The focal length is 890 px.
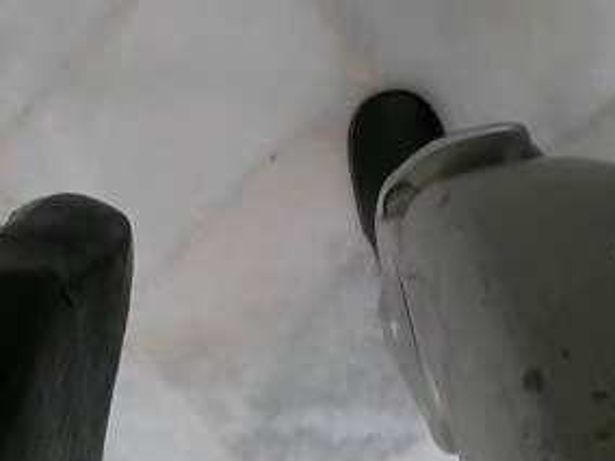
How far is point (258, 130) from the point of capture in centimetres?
59.8

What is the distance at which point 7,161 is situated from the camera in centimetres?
61.2

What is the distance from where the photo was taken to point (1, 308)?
2.77 inches

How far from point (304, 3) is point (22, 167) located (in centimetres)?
22.9

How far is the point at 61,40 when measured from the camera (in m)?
0.591

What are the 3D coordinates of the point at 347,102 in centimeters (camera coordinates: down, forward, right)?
(-8.8, 59.1, 2.8)

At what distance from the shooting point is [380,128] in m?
0.576

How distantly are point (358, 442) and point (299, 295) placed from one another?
0.386ft

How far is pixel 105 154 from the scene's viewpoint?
60.7 cm

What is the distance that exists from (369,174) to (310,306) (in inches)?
4.24

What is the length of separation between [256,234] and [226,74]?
0.113m

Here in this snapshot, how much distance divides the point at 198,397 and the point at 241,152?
182 millimetres

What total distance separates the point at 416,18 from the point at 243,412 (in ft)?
1.005

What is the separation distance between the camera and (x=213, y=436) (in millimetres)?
648

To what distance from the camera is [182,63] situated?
590 mm

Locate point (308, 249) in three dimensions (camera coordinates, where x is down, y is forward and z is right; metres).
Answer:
(0.012, 0.614, 0.001)

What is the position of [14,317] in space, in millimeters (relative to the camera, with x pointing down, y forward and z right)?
(7, 70, -23)

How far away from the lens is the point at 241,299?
0.624m
